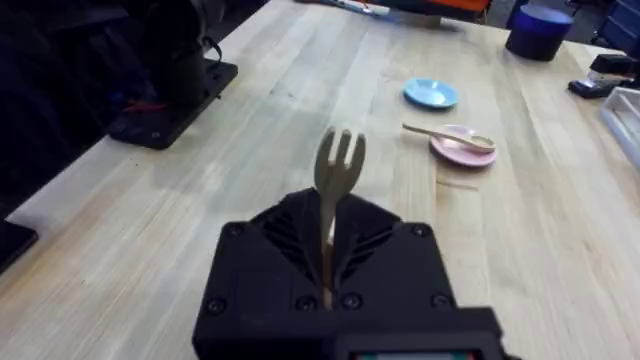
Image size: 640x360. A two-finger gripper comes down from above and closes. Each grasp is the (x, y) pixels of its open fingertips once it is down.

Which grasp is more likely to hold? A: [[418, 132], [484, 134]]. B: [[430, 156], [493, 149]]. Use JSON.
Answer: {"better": "B", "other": "finger_hits_object"}

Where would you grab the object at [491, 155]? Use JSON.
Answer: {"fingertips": [[427, 152], [498, 154]]}

